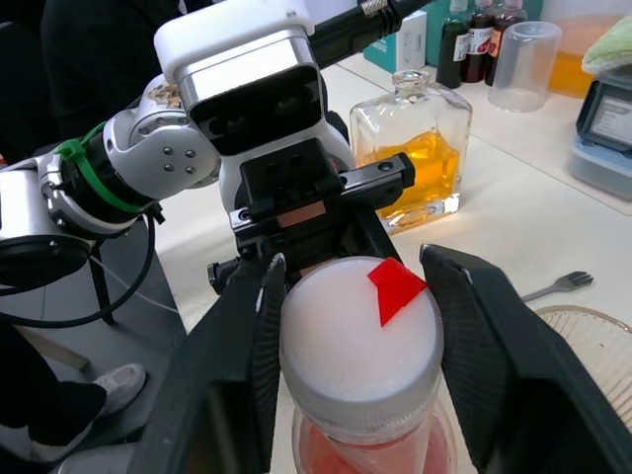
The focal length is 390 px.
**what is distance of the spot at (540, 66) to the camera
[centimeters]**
Around 46.7cm

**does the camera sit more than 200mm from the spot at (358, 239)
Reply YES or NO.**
NO

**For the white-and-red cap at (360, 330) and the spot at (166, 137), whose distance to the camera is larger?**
The spot at (166, 137)

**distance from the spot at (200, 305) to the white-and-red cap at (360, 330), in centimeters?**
Around 28.1cm

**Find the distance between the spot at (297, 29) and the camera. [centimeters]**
Around 11.1cm

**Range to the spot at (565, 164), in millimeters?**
Around 420mm

